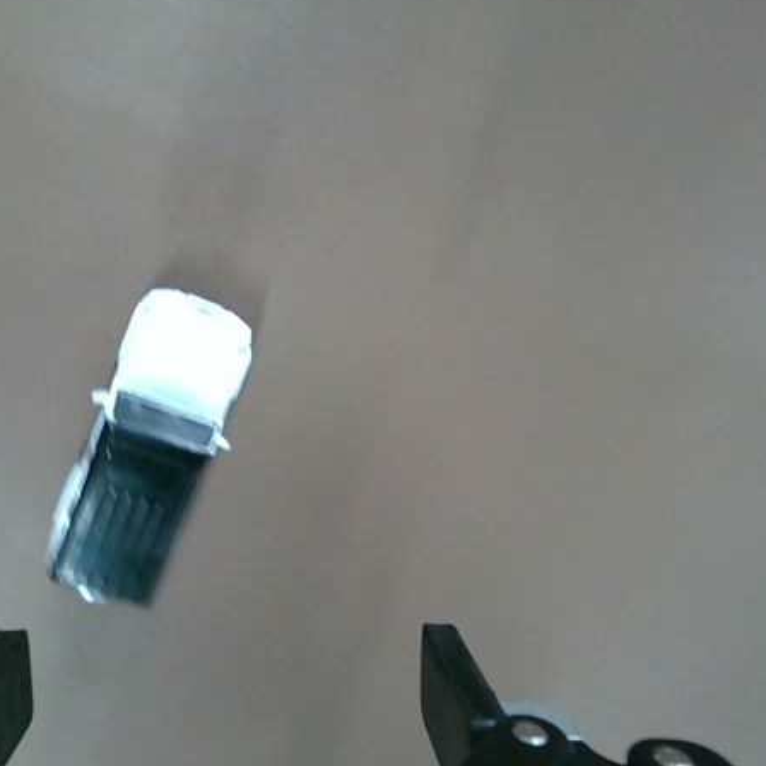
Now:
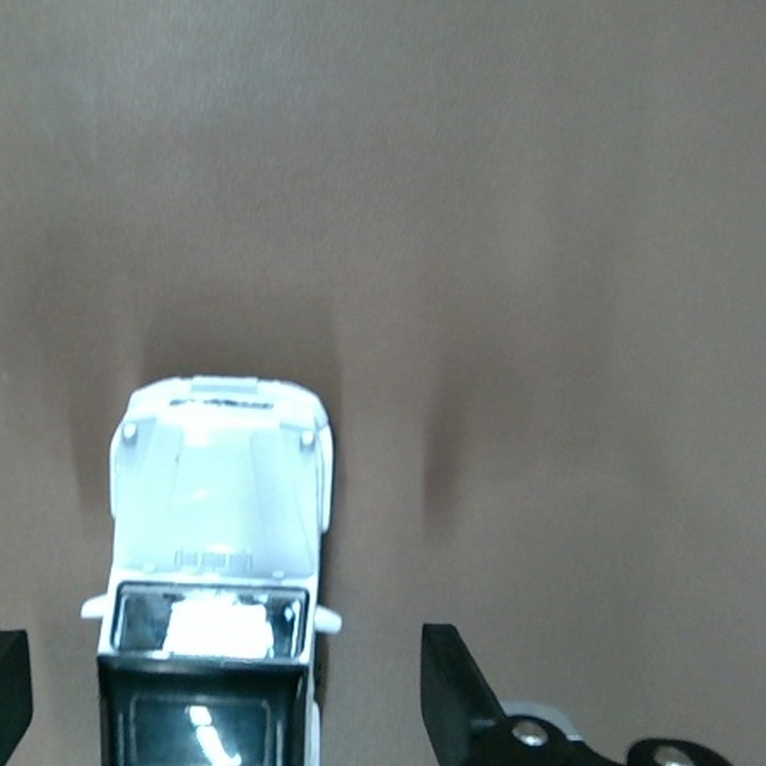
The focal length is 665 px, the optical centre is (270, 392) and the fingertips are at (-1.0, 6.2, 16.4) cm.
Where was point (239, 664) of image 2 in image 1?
[176, 445]
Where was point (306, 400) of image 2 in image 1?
[245, 329]
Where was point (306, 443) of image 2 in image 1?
[241, 348]
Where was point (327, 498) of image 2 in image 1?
[241, 384]
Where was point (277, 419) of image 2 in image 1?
[230, 332]
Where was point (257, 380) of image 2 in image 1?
[222, 308]
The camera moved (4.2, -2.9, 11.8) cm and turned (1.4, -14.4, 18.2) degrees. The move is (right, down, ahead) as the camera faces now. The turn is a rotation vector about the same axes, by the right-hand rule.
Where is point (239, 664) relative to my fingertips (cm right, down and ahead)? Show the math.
Same point in image 1: (176, 445)
Lens distortion: small
With the camera's turn undone = (176, 445) rotated by (-1.4, 14.4, -18.2) degrees = (365, 461)
Shift in y = 461 − 664 = -203 px
Pixels from centre = 461 − 392 = 69 px
Depth = (focal length × move down − pixels from centre × move ahead) / shift = (665 × (-2.9) − 69 × 11.8) / (-203) = (-1928.5 − 814.2) / (-203) = -2742.7 / (-203) = 13.5 cm
Right of the camera = (x − centre x) × depth / focal length = (239 − 270) × 13.5 / 665 = -0.6 cm
Down from the camera = (y − centre y) × depth / focal length = (664 − 392) × 13.5 / 665 = 5.5 cm
From the fingertips = (right, down, depth) − fingertips = (-0.6, 5.5, 13.5) − (-1.0, 6.2, 16.4) = (0.4, -0.7, -2.9) cm
Would the fingertips close on that exact spot? maybe
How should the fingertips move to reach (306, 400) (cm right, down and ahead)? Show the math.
Same point in image 1: (245, 329)
Lens distortion: small
With the camera's turn undone = (245, 329) rotated by (-1.4, 14.4, -18.2) degrees = (395, 329)
Shift in x = 395 − 306 = 89 px
Pixels from centre = 395 − 270 = 125 px
Depth = (focal length × move right − pixels from centre × move ahead) / shift = (665 × 4.2 − 125 × 11.8) / 89 = (2793 − 1475) / 89 = 1318 / 89 = 14.8 cm
Right of the camera = (x − centre x) × depth / focal length = (306 − 270) × 14.8 / 665 = 0.8 cm
Down from the camera = (y − centre y) × depth / focal length = (400 − 392) × 14.8 / 665 = 0.2 cm
From the fingertips = (right, down, depth) − fingertips = (0.8, 0.2, 14.8) − (-1.0, 6.2, 16.4) = (1.8, -6.0, -1.6) cm
Would the fingertips close on that exact spot? no
